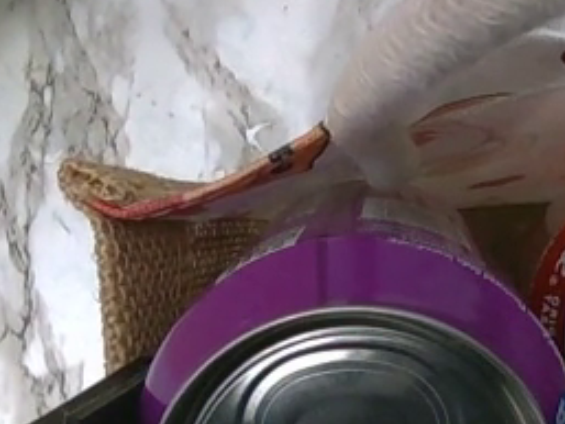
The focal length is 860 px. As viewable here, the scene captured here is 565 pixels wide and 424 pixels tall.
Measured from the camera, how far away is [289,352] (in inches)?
4.32

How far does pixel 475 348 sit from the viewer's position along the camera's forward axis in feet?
0.345

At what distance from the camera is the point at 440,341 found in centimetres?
10.7

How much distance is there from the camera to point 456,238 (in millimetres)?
139

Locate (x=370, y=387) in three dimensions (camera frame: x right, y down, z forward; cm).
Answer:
(1.1, 2.2, 10.8)

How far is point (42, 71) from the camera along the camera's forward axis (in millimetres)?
329

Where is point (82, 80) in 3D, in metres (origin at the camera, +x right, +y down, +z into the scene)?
(-0.070, -0.046, 0.324)

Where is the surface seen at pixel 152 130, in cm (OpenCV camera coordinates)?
(-4.4, -2.8, 31.5)

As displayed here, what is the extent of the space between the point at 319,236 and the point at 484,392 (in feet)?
0.105

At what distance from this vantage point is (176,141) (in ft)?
1.025

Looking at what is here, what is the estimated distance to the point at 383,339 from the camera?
108 mm

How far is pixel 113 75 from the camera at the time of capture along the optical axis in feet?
1.048

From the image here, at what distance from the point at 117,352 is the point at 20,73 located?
203 mm

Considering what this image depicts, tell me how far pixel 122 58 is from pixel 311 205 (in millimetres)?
179

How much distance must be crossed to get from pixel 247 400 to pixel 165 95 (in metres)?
0.215

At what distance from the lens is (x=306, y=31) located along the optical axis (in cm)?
29.5

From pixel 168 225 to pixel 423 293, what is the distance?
0.062 m

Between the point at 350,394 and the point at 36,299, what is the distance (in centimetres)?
24.7
